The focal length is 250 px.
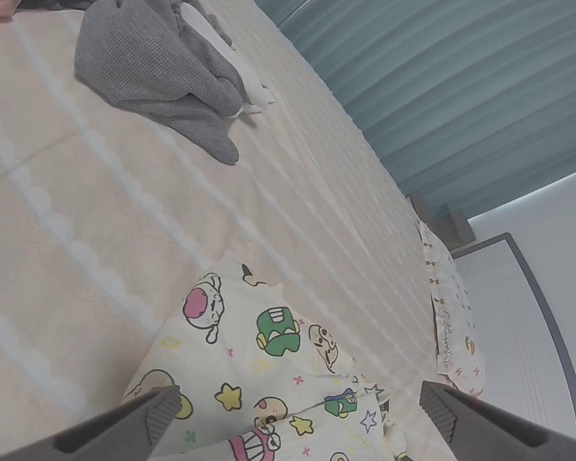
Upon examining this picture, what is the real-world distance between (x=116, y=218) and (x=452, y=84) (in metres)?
1.592

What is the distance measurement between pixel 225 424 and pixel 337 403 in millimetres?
119

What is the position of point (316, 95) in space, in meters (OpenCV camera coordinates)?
(0.099, -0.485, 0.864)

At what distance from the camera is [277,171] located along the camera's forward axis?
0.408m

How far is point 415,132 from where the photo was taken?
4.403ft

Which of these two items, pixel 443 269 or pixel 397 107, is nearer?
pixel 443 269

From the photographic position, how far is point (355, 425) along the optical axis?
199 mm

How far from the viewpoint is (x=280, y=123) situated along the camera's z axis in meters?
0.496

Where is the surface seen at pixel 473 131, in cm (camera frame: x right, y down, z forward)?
(105.4, -60.3, 123.1)

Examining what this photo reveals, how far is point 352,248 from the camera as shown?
0.489m

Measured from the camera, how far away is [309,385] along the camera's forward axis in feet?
0.690

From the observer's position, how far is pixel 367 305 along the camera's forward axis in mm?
433

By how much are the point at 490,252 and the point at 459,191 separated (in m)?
0.455

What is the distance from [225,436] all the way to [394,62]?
5.133ft

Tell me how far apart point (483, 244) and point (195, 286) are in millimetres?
1659

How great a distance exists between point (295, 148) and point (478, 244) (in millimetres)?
1422

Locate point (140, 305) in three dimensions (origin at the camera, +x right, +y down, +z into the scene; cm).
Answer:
(-11.3, 5.4, 17.3)

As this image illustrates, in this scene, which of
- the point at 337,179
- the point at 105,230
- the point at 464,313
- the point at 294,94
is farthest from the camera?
the point at 464,313

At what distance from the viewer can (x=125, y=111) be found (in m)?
0.242

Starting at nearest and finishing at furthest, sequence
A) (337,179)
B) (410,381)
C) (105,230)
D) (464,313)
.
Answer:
(105,230), (410,381), (337,179), (464,313)

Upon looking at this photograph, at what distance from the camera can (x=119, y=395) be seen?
0.423 ft

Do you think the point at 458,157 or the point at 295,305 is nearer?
the point at 295,305

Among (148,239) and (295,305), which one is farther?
(295,305)
